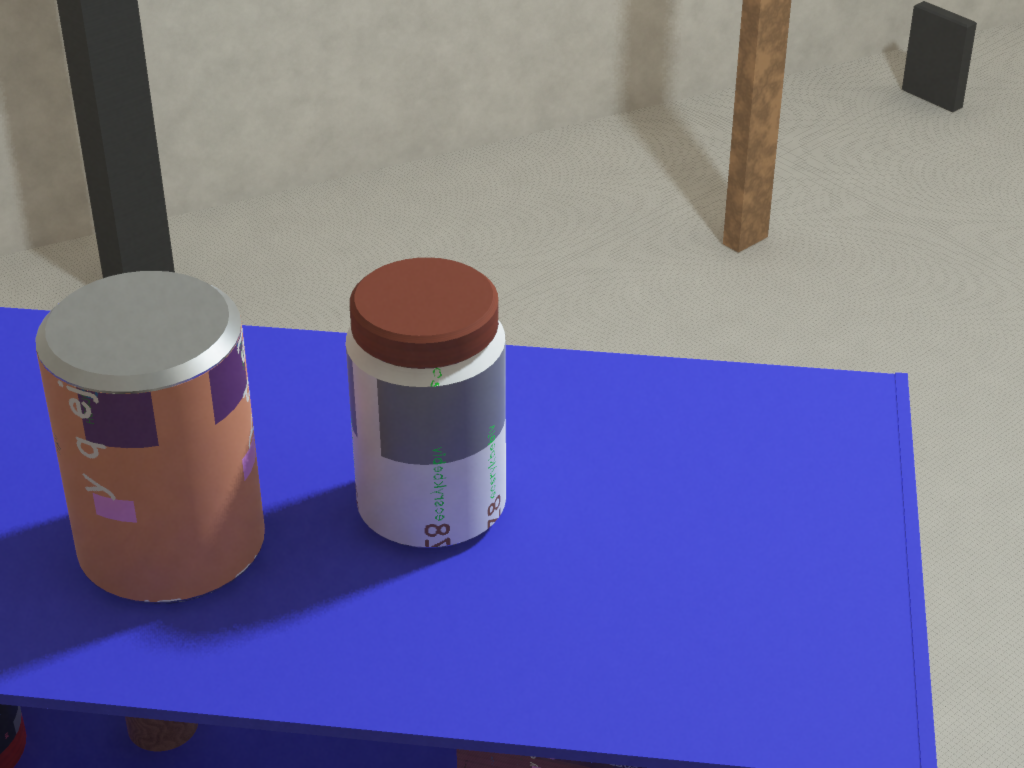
Which is more close to camera, the can at 153,434 or point 946,506? Answer in JSON.
Answer: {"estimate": "can at 153,434"}
At what distance from the camera does point 910,150 appear? I need it in centimeters. Answer in JSON.
Answer: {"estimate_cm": 377}
Which is the far one, the jar at 427,401 or point 571,400? Answer in JSON.
Answer: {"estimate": "point 571,400"}
